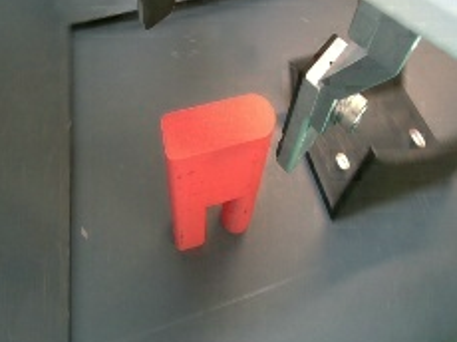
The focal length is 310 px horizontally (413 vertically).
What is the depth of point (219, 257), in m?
0.24
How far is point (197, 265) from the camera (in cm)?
23.8
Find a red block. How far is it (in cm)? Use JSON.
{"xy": [215, 154], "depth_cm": 16.6}
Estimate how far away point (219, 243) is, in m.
0.24
